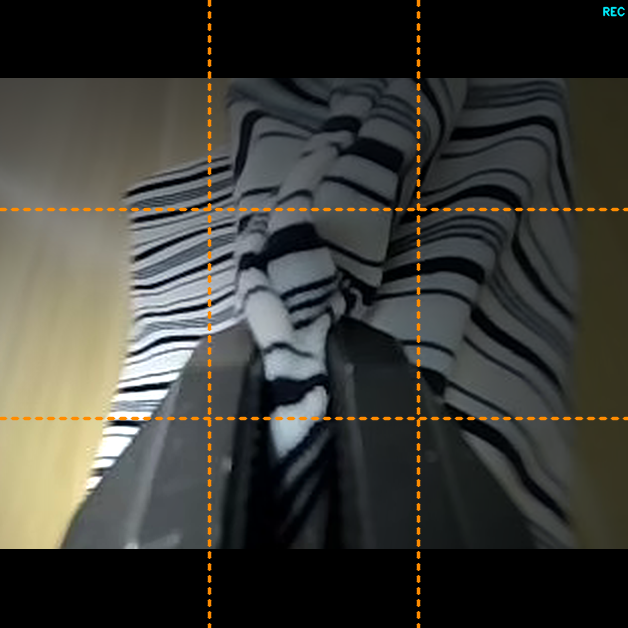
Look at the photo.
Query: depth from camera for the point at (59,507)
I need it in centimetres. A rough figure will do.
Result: Roughly 26 centimeters
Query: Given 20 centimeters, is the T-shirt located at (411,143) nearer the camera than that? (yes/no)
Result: Yes
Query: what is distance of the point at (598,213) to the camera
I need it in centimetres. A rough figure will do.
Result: Roughly 17 centimeters
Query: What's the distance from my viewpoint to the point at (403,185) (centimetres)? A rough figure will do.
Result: Roughly 9 centimeters
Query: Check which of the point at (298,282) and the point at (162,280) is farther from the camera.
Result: The point at (162,280)
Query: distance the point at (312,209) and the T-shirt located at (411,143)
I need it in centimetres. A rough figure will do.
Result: Roughly 2 centimeters
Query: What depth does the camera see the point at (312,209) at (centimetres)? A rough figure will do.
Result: Roughly 9 centimeters
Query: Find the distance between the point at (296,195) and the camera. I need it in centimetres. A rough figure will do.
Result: Roughly 9 centimeters
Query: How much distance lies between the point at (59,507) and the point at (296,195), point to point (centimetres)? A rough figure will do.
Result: Roughly 23 centimeters
